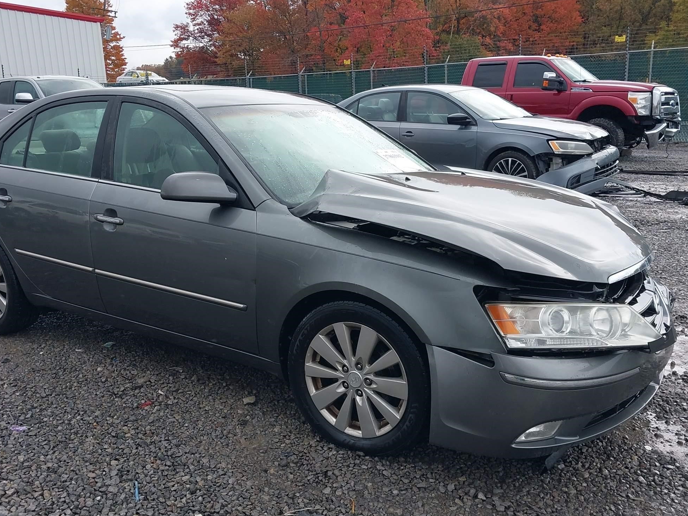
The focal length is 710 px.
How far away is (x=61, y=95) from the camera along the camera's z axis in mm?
4277

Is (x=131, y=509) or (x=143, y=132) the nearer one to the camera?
(x=131, y=509)

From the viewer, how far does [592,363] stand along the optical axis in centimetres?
262

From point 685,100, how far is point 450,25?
2888 cm

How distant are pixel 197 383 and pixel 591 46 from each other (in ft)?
127

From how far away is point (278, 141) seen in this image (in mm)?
3693

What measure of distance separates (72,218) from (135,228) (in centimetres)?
51

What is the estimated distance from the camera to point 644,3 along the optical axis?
43.6 metres

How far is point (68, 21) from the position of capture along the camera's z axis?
29.3 metres

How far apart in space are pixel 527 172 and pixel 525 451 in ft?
21.6

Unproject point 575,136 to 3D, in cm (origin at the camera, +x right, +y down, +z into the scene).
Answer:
(285, -150, 879)

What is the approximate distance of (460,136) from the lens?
930cm

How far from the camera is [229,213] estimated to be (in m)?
3.33

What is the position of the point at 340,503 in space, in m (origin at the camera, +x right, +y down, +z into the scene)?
(-0.02, 0.96, 2.73)

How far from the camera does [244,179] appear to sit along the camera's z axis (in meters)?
3.37

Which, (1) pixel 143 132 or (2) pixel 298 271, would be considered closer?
(2) pixel 298 271

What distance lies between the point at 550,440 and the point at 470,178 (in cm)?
169

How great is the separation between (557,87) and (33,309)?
1115 centimetres

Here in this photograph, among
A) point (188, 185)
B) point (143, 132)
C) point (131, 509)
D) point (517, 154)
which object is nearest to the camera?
point (131, 509)

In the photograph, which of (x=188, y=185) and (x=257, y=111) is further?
(x=257, y=111)

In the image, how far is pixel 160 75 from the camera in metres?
55.8

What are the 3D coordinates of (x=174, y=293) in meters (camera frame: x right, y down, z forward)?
(-0.85, 0.18, 3.54)

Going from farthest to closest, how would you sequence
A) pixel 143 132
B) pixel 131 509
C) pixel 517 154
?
pixel 517 154
pixel 143 132
pixel 131 509
